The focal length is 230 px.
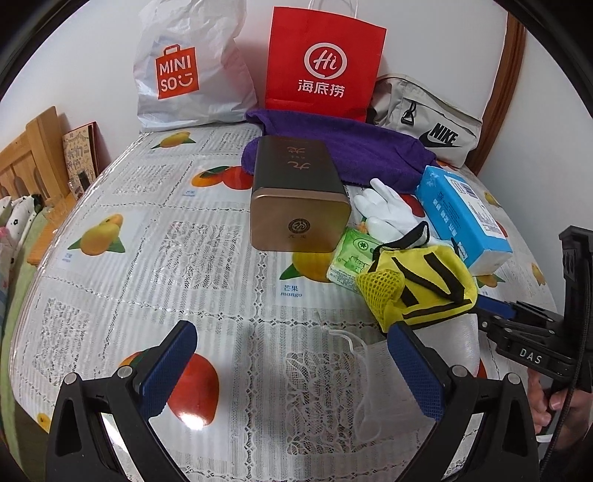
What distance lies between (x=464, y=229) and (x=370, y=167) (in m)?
0.146

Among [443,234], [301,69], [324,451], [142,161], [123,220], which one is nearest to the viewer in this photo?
[324,451]

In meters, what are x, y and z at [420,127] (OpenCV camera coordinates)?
(0.299, -0.304, 0.408)

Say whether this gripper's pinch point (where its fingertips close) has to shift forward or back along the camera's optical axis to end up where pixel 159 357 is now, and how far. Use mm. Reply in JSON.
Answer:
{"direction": "back", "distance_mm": 58}

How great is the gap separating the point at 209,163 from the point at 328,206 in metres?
0.210

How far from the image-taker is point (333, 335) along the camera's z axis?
0.167m

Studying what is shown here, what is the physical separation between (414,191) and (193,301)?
0.335 meters

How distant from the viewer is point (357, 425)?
12.3cm

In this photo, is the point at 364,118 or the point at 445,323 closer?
the point at 445,323

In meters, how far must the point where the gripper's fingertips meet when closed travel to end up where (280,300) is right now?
0.049

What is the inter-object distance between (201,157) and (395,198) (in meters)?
0.277

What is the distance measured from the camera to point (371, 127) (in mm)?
412

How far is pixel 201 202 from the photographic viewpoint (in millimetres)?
238

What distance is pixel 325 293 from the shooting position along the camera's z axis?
0.189 metres

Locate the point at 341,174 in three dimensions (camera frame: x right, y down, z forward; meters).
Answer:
(0.064, -0.109, 0.279)

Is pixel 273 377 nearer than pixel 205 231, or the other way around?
pixel 273 377

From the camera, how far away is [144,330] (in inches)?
5.66

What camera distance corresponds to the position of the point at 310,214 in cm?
17.9

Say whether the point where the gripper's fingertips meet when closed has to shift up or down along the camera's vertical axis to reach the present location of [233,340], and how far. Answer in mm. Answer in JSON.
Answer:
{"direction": "down", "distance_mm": 25}

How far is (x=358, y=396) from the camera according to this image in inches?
5.43

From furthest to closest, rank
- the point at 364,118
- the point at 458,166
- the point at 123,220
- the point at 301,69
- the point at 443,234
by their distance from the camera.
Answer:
1. the point at 458,166
2. the point at 364,118
3. the point at 301,69
4. the point at 443,234
5. the point at 123,220

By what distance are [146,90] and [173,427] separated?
511 mm

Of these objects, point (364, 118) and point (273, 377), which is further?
point (364, 118)

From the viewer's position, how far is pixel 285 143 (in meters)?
0.223

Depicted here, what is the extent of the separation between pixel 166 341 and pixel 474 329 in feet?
0.672

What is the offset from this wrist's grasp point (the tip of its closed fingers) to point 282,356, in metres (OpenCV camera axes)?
(-0.007, 0.036, 0.021)

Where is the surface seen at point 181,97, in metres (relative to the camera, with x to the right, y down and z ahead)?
(-0.202, -0.290, 0.299)
